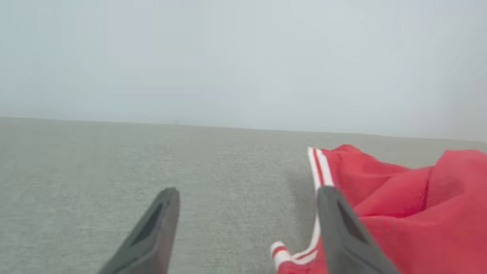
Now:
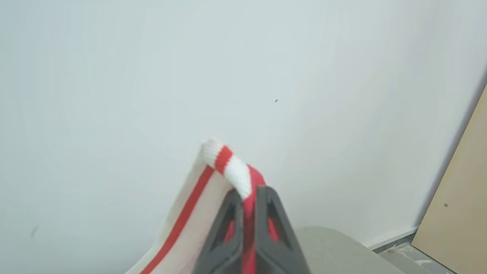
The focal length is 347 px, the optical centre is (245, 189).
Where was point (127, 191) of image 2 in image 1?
[321, 73]
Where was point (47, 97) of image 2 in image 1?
out of view
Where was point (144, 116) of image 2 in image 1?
out of view
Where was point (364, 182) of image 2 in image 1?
out of view
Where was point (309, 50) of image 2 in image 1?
out of view
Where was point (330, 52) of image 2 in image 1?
out of view
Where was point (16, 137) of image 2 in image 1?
[250, 6]
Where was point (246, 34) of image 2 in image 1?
out of view
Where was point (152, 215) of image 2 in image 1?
[336, 103]
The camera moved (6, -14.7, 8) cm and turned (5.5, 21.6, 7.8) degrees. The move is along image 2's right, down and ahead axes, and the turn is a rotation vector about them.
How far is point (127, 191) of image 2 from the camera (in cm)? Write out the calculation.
Same point in image 1: (321, 73)
Lens distortion: small
Corrected for the turn = (321, 73) rotated by (-5.5, -21.6, -7.8) degrees = (175, 109)
Parallax in y = 109 − 191 = -82 px
Pixels from centre = 109 − 189 = -80 px
Depth = (focal length × move down − pixels from centre × move ahead) ÷ parallax = (347 × (-14.7) − (-80) × 8) ÷ (-82) = (-5100.9 − (-640)) ÷ (-82) = -4460.9 ÷ (-82) = 54.4 cm
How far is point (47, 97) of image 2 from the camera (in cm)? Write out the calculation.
Same point in image 1: out of view, so can't triangulate
Depth by eye ≈ 41.6 cm
